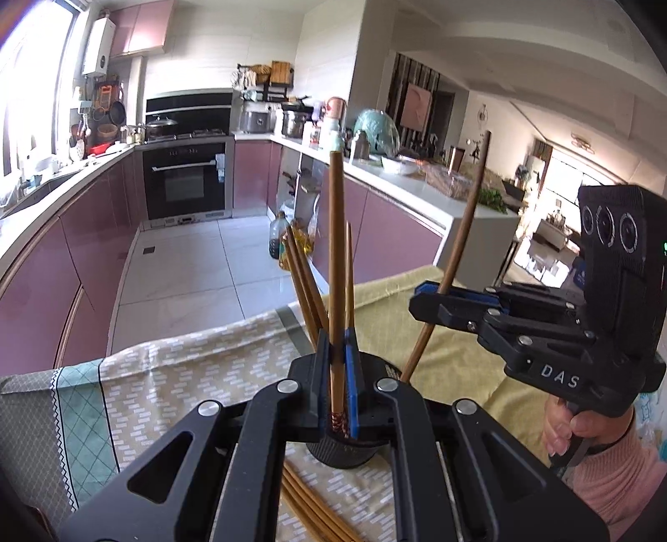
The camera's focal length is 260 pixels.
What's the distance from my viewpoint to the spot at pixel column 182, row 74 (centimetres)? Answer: Approximately 158.5 centimetres.
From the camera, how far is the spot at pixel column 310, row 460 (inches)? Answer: It's roughly 8.2 inches from the lens.
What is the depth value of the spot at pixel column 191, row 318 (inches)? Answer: 47.7 inches, roughly.
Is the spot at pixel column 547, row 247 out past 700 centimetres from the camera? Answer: nope
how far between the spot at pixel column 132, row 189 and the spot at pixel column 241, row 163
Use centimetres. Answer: About 100.0 centimetres, straight-line.
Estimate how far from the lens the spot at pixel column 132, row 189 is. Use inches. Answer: Somewhere near 60.1 inches.
